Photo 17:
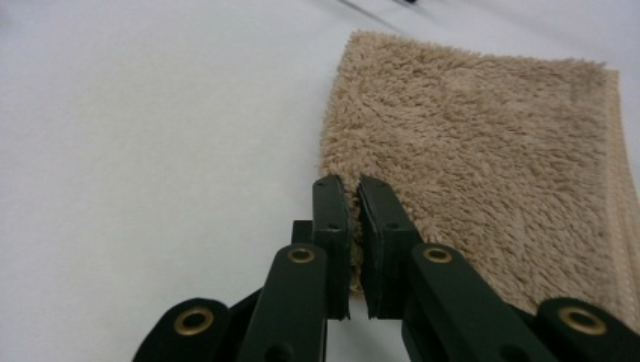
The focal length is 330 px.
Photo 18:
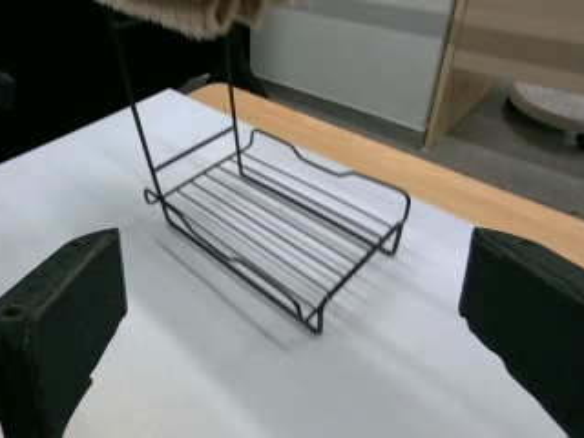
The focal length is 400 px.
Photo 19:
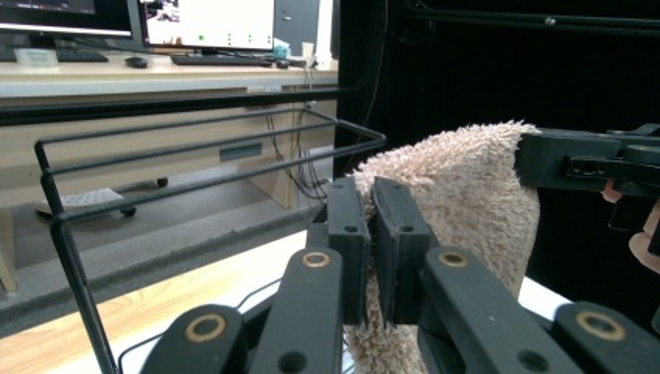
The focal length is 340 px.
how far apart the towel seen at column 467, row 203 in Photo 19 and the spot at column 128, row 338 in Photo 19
Around 0.407 meters.
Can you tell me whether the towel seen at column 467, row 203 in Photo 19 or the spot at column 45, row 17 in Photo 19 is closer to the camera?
The towel seen at column 467, row 203 in Photo 19.
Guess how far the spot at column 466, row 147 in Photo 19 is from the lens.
Around 0.154 meters.
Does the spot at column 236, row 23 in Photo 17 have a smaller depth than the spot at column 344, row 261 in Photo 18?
Yes.
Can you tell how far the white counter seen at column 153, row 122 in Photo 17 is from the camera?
Around 0.176 meters.
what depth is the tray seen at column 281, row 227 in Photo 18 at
Around 0.392 meters.
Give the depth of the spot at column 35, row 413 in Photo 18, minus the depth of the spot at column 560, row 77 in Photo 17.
-0.093 meters.
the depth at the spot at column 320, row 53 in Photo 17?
Around 0.192 meters.
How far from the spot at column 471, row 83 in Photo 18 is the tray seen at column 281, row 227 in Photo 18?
Around 1.499 meters.
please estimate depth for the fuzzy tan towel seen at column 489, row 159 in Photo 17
Around 0.133 meters.
